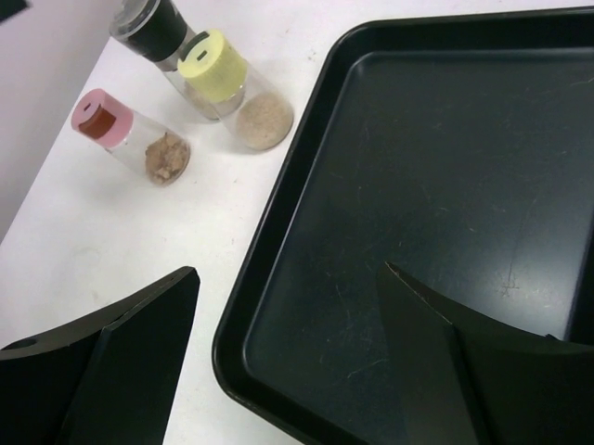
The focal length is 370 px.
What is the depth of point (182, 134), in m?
0.44
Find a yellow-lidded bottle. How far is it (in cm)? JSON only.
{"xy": [251, 107], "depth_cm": 31.8}
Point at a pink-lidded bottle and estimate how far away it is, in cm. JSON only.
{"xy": [143, 144], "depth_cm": 37.0}
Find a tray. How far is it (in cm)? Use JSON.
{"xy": [440, 161], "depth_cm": 28.4}
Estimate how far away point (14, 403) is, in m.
0.06
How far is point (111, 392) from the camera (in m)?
0.08
